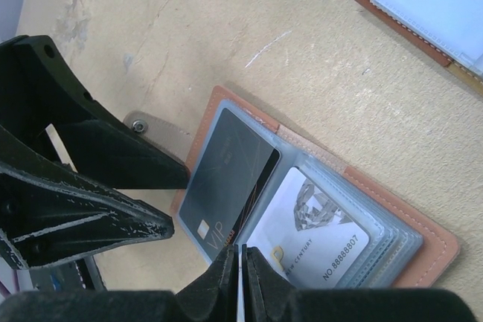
Prompt: the black credit card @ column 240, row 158 less than 0.02 m from the end effector fingertips
Write 1 for yes and 0 for no.
Response: 0

